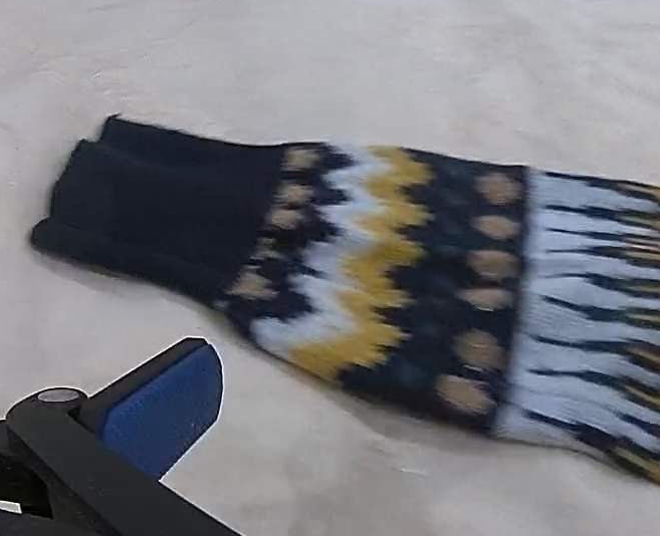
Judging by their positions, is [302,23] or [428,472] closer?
[428,472]

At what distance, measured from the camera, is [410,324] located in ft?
0.666

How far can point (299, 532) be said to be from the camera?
16.7cm

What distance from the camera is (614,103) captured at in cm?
28.6

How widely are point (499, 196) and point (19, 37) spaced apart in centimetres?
19.9

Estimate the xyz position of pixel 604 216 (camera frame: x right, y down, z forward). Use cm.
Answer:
(8.7, -1.6, 22.9)

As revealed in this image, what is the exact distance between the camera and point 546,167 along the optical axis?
0.835ft

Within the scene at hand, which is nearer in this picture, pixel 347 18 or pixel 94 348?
pixel 94 348

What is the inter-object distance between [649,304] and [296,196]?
0.364 feet

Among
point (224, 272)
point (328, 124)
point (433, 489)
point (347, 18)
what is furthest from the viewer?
point (347, 18)

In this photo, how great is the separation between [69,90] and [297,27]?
9.7cm

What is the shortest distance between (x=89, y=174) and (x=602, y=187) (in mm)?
168

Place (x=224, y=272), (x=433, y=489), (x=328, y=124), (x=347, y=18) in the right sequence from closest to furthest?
(x=433, y=489)
(x=224, y=272)
(x=328, y=124)
(x=347, y=18)

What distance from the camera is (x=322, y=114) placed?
0.265m

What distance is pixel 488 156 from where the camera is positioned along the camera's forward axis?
25.7 centimetres

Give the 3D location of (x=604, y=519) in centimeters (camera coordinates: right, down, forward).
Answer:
(6.4, 6.3, 16.8)

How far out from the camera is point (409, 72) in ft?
0.940

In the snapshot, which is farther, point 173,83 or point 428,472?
point 173,83

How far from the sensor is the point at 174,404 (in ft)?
0.397

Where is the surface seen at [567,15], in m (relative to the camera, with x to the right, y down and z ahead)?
(0.110, -0.119, 0.330)

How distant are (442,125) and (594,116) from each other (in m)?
0.064

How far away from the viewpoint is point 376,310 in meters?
0.206

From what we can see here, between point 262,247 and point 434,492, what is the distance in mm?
87
